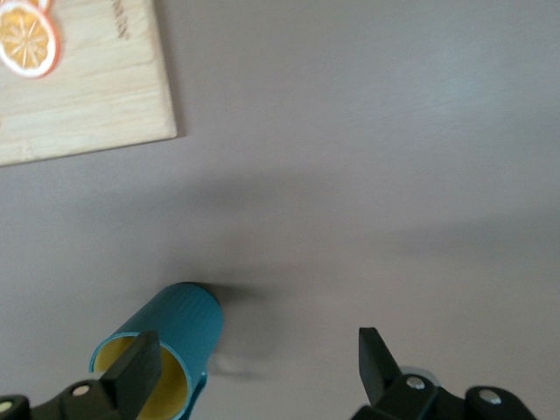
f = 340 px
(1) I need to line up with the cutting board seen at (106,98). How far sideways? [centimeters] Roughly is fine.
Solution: 14 centimetres left
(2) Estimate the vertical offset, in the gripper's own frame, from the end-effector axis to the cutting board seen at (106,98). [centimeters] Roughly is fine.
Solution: 14 centimetres up
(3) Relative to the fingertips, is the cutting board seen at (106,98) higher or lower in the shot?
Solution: higher
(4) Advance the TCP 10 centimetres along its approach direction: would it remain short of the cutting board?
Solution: yes
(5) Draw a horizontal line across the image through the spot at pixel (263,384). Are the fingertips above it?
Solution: yes
